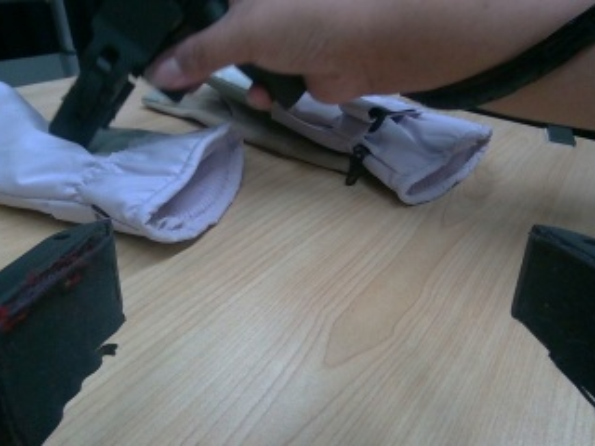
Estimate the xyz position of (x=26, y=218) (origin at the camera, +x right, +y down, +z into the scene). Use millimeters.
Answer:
(-157, -3, 224)

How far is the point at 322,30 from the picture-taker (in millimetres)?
199

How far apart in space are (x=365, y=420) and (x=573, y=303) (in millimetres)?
84

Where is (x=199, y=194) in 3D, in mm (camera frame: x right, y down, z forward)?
(-56, -17, 229)

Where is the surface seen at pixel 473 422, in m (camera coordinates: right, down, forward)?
(0.060, 0.069, 0.141)

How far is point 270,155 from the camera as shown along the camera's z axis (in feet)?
1.040

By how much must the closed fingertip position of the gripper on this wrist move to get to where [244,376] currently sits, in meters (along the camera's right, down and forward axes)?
(-0.025, 0.051, 0.036)

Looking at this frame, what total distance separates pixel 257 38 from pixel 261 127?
5.12 inches

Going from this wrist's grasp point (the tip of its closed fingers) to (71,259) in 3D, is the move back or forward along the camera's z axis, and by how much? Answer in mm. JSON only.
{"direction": "back", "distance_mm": 44}

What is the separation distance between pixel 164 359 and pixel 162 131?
9.71 inches

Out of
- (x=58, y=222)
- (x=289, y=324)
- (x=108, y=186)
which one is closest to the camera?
(x=289, y=324)

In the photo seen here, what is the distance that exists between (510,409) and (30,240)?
23.5cm

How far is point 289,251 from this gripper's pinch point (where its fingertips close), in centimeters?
10.3

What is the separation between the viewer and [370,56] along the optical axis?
204 mm

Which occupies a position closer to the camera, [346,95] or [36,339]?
[36,339]

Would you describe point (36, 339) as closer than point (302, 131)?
Yes

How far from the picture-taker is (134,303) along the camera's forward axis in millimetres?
175

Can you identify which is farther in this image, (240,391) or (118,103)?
(118,103)

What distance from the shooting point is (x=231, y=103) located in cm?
35.7

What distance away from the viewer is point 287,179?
0.933ft

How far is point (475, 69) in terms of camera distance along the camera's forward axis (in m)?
0.197

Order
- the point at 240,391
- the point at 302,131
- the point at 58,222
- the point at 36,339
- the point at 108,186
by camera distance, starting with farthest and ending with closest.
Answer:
the point at 302,131 > the point at 58,222 > the point at 108,186 > the point at 240,391 > the point at 36,339

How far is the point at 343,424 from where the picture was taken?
13.6cm

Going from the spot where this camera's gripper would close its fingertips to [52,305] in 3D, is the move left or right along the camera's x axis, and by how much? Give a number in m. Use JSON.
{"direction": "left", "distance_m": 0.044}

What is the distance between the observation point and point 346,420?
0.138m

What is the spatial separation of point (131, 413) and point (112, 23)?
178 millimetres

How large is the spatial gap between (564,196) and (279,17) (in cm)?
23.0
